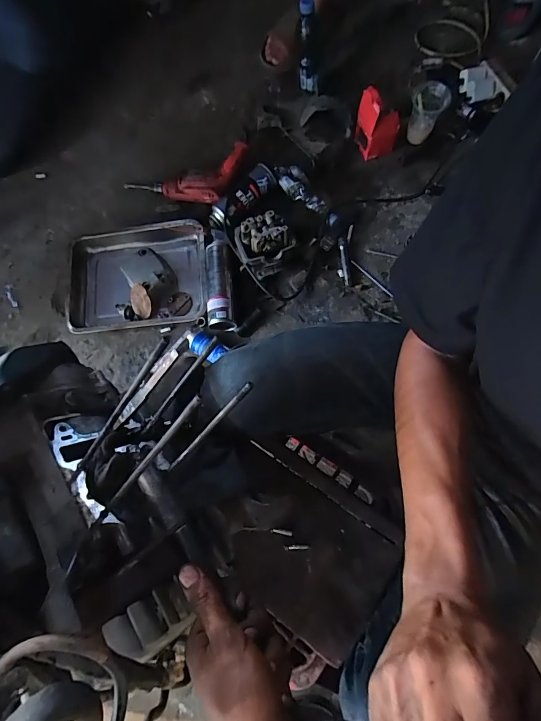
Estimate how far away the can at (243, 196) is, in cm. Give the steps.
Endpoints: (211, 227), (273, 169)
Real size ~ 20.6 cm
Size in pixels = sqrt((273 - 211)**2 + (227 - 169)**2) = 85 px
Focal length ~ 380 px
Distance from the camera = focal length * real size / size in pixels = 380 * 20.6 / 85 = 92.1 cm
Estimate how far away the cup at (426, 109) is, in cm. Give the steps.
Endpoints: (445, 84), (407, 142)
Real size ~ 16.8 cm
Size in pixels = sqrt((445 - 407)**2 + (142 - 84)**2) = 69 px
Distance from the camera = focal length * real size / size in pixels = 380 * 16.8 / 69 = 92.5 cm
